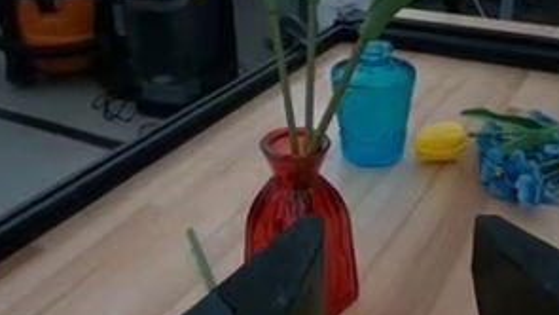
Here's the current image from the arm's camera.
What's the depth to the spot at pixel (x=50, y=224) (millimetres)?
That's 470 millimetres.
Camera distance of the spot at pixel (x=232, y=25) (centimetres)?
275.2 centimetres.
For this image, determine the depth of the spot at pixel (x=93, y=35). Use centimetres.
Its depth is about 278.5 centimetres.
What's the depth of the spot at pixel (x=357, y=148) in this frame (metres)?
Its depth is about 0.514 metres.
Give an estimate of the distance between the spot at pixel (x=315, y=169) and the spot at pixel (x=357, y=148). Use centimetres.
Around 19.2 centimetres, point to point.
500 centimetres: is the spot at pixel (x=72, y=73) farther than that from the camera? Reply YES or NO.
NO
